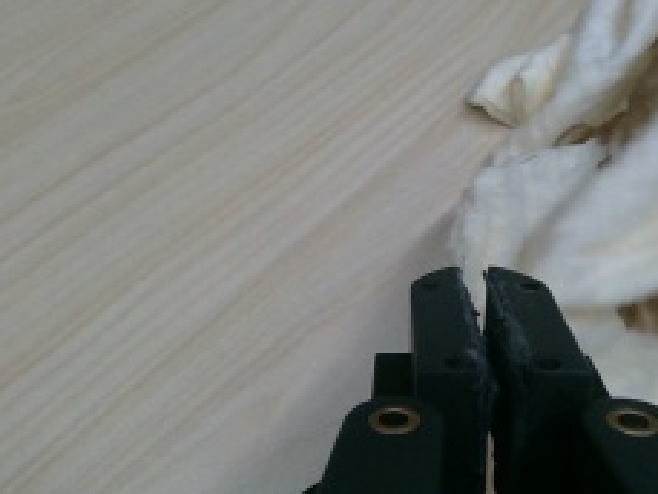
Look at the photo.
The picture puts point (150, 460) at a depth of 0.167 meters.
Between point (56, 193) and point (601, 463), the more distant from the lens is point (56, 193).
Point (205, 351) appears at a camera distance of 0.182 meters.
